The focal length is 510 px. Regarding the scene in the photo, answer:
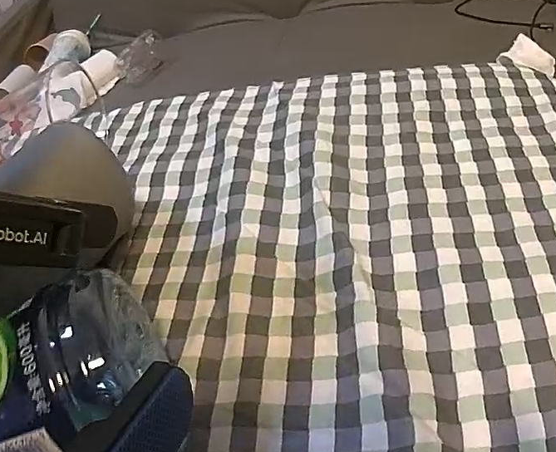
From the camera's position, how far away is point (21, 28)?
1015 millimetres

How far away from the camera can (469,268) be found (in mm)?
203

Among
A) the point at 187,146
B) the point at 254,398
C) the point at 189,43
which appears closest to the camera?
the point at 254,398

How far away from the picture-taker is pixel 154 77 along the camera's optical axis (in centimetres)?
90.4

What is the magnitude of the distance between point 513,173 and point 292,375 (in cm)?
14.9

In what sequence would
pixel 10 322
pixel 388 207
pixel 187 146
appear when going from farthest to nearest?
pixel 187 146 > pixel 388 207 > pixel 10 322

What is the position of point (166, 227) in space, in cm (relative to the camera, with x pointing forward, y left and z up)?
(26.8, 5.9, -0.1)

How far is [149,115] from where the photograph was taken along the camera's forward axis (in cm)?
35.6

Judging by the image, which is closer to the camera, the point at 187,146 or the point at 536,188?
the point at 536,188

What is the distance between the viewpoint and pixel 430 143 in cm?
26.9

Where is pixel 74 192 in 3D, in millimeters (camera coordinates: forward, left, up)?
(225, 96, 15)

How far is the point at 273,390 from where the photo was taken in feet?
0.607

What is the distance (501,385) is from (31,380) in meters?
0.155

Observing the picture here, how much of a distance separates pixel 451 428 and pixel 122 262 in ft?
0.582

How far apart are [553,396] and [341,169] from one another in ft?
0.513

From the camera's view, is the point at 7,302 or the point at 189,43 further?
the point at 189,43

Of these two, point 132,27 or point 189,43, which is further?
point 132,27

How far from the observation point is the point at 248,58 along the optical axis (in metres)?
0.874

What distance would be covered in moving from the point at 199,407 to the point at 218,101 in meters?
0.218

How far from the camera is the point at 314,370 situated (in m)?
0.187

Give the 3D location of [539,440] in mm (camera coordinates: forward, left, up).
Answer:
(144, -83, -73)

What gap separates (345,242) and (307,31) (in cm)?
77.8

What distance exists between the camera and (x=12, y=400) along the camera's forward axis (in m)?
0.132
